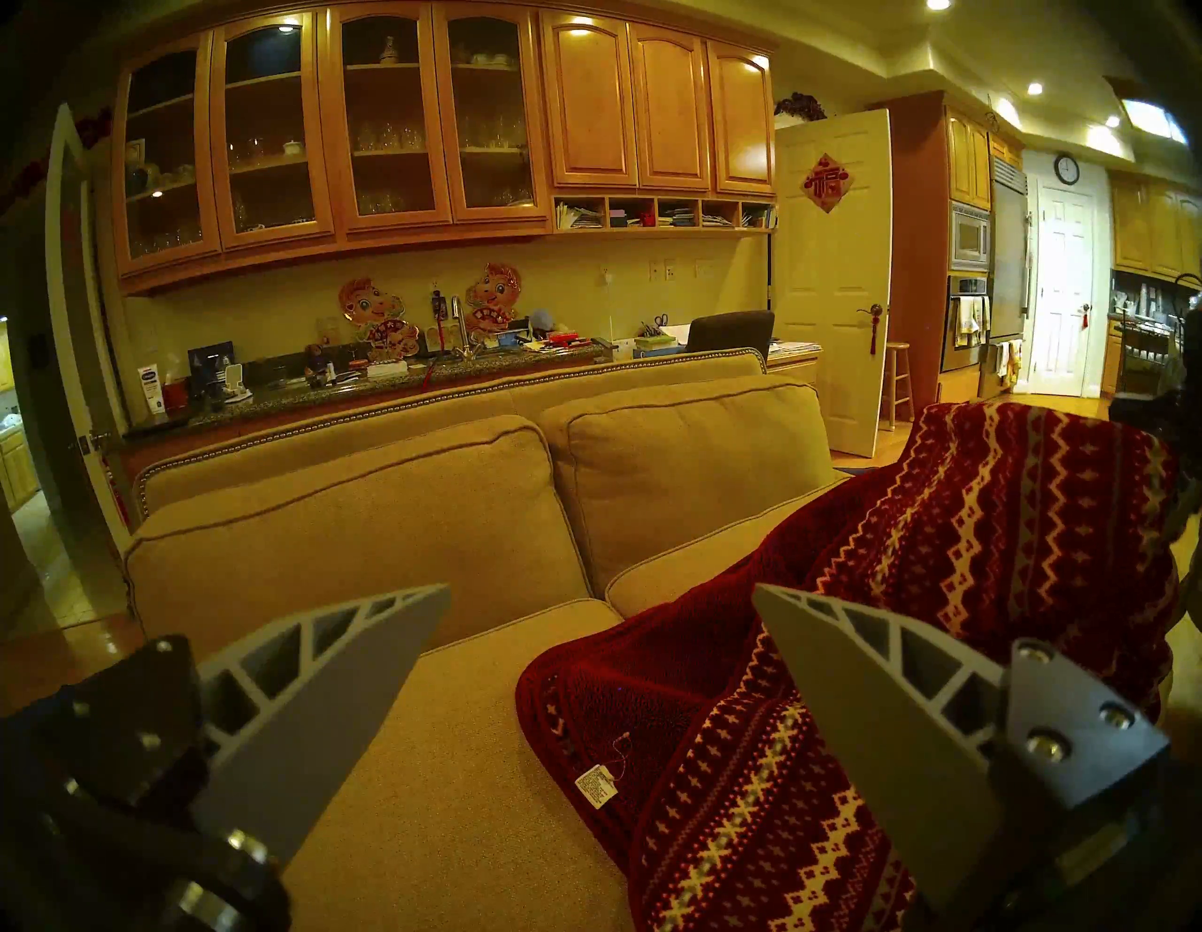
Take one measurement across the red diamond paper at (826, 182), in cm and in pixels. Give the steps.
True size ≈ 25.3 cm
Opposite edges: (812, 200), (841, 165)
Apparent size = √((841 - 812)² + (200 - 165)²) = 45 px
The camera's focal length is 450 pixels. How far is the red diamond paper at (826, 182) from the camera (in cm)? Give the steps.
Distance from the camera = focal length × true size / apparent size = 450 × 25.3 / 45 = 253.0 cm
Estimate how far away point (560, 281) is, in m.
2.238
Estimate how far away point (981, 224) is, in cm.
288.3
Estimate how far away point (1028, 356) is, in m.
3.711
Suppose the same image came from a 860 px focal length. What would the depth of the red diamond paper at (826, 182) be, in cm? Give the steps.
Distance from the camera = focal length × true size / apparent size = 860 × 25.3 / 45 = 483.5 cm
